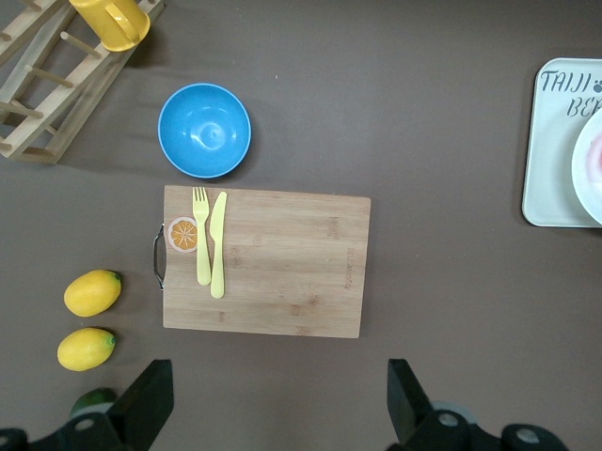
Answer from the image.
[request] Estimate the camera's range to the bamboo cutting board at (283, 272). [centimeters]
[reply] 59.6 cm.
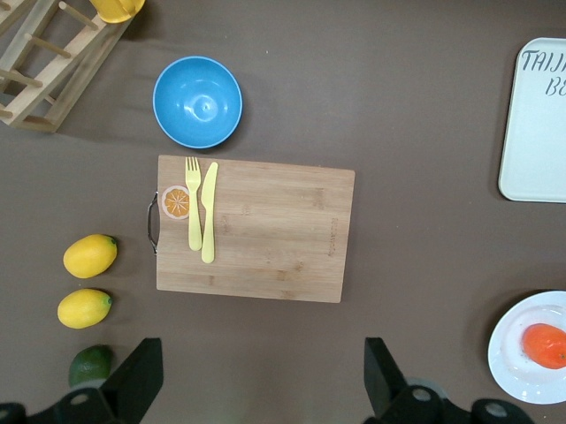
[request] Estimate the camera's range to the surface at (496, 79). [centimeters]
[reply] 57.1 cm.
